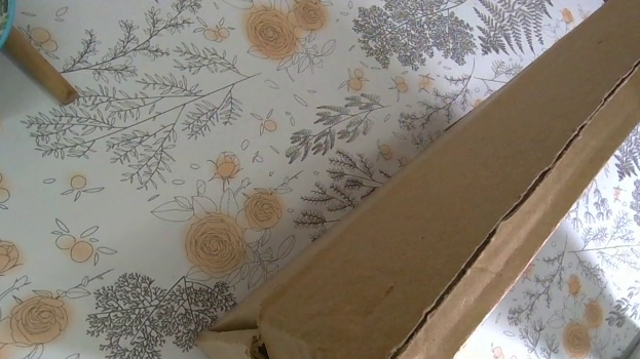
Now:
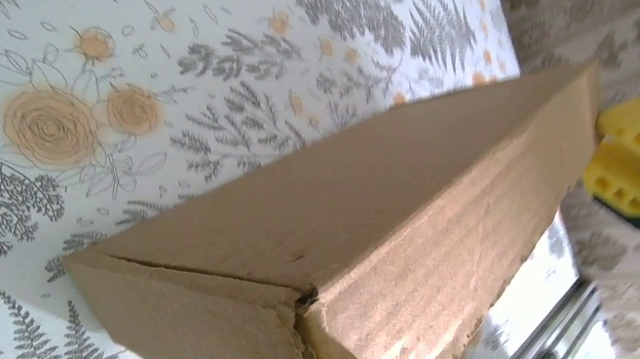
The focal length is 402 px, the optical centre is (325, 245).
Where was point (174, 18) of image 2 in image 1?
[274, 118]
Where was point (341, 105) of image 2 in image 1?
[425, 135]
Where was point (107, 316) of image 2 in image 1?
out of view
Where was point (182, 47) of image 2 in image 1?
[285, 140]
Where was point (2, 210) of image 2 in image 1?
[201, 316]
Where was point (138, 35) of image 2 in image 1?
[252, 145]
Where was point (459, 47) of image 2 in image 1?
[533, 21]
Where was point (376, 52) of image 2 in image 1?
[448, 68]
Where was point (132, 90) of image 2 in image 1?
[258, 193]
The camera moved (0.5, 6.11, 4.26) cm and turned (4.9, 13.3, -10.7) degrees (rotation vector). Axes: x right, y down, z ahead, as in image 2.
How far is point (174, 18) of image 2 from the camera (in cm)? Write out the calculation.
Same point in image 1: (274, 118)
Lens distortion: small
Corrected for the turn = (274, 118) rotated by (-4.9, -13.3, 10.7) degrees = (200, 133)
Disparity in y = 133 − 18 = 115 px
Pixels from centre = 133 − 245 = -112 px
Depth = (focal length × move down − pixels from centre × move ahead) ÷ disparity = (402 × 6.11 − (-112) × 4.26) ÷ 115 = (2456.22 − (-477.12)) ÷ 115 = 2933.34 ÷ 115 = 25.5 cm
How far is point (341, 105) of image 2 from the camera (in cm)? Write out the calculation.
Same point in image 1: (425, 135)
Lens distortion: small
Corrected for the turn = (425, 135) rotated by (-4.9, -13.3, 10.7) degrees = (344, 185)
Disparity in y = 185 − 105 = 80 px
Pixels from centre = 185 − 245 = -60 px
Depth = (focal length × move down − pixels from centre × move ahead) ÷ disparity = (402 × 6.11 − (-60) × 4.26) ÷ 80 = (2456.22 − (-255.6)) ÷ 80 = 2711.82 ÷ 80 = 33.9 cm
